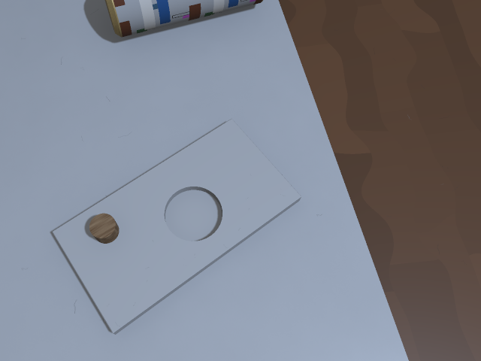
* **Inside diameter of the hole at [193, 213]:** 4.0 centimeters
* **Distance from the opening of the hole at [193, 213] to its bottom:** 0.6 centimeters
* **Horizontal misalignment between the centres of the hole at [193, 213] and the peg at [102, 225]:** 6.0 centimeters
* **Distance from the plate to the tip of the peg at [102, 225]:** 1.2 centimeters
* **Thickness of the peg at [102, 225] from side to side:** 1.7 centimeters
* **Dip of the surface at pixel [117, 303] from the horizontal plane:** 0 degrees
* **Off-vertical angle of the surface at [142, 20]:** 1 degree
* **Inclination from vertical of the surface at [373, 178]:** 90 degrees
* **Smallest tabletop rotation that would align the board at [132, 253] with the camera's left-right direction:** 38 degrees
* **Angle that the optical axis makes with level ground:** 65 degrees
